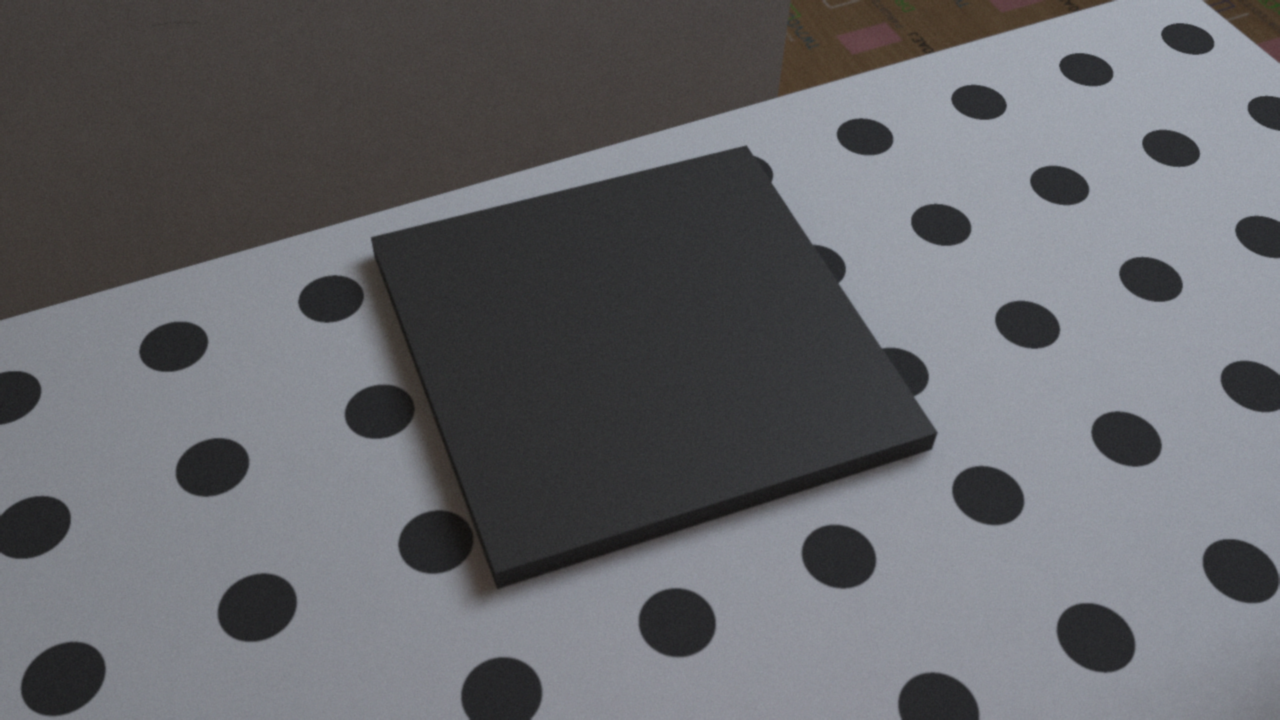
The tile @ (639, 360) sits 26.5 cm from the camera.
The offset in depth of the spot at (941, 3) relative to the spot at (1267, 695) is 154.8 cm.
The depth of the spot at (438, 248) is 28.4 cm.
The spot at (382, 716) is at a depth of 22.1 cm.
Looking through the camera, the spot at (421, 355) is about 26.4 cm away.
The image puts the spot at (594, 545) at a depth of 23.8 cm.
